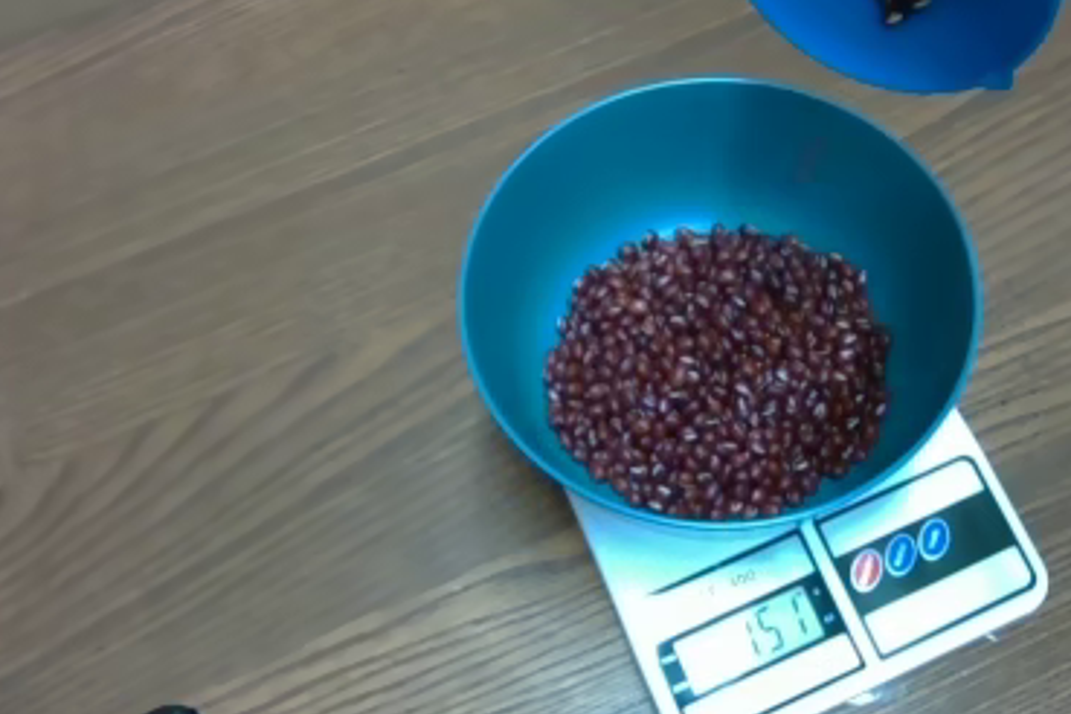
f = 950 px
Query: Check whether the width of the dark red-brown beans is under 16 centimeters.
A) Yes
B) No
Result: A
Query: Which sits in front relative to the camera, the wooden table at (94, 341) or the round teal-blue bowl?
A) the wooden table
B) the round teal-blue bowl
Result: B
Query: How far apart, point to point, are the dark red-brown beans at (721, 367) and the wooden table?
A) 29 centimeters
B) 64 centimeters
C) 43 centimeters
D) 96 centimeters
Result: A
